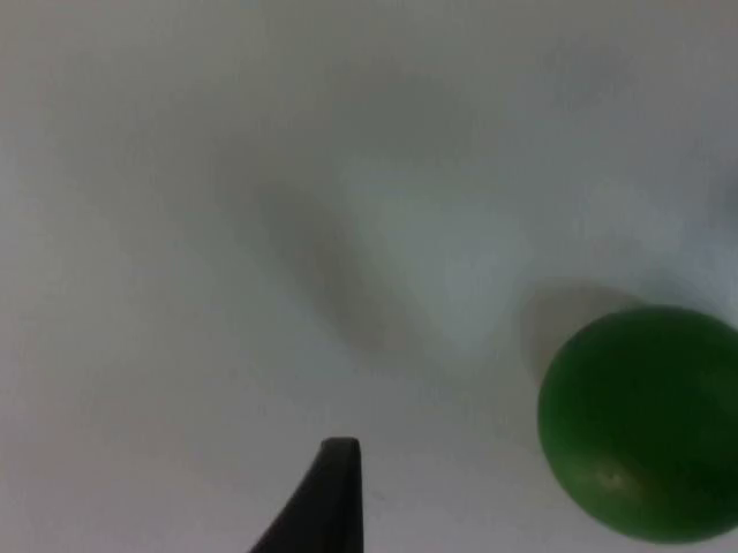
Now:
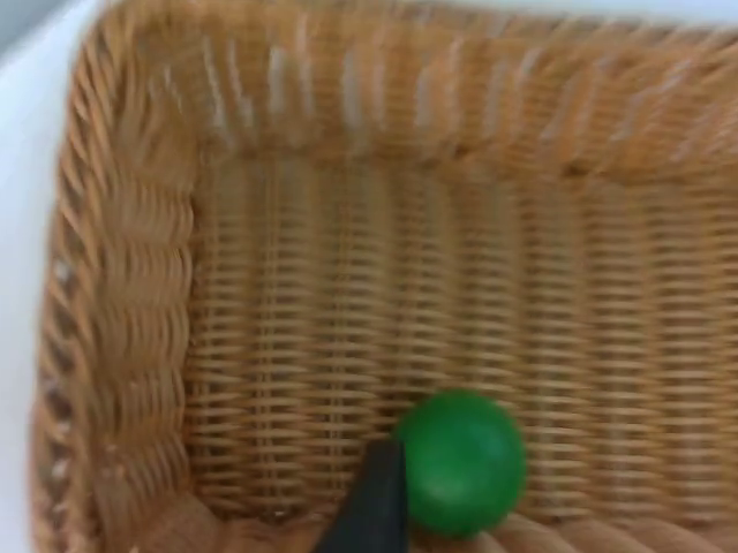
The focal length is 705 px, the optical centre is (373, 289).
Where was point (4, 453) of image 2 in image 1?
out of view
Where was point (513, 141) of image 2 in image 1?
out of view
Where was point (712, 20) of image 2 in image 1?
out of view
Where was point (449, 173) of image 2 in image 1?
out of view
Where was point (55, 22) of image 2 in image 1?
out of view
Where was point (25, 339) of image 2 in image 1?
out of view
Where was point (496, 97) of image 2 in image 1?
out of view
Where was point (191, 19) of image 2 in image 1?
out of view
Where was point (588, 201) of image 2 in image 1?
out of view
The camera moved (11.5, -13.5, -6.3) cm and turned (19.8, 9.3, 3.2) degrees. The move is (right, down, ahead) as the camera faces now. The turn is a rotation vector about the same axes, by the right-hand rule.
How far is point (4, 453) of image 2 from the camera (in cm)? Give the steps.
Match in image 1: out of view, so can't triangulate
Depth by eye: about 24.1 cm
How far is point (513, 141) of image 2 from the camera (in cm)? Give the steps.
Match in image 1: out of view, so can't triangulate
Depth by eye: about 25.6 cm
